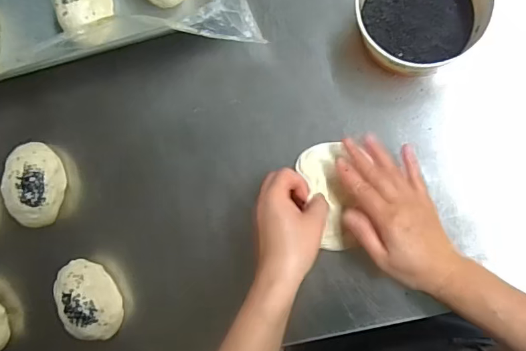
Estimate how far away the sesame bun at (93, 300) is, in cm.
51.1
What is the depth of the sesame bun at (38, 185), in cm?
52.4
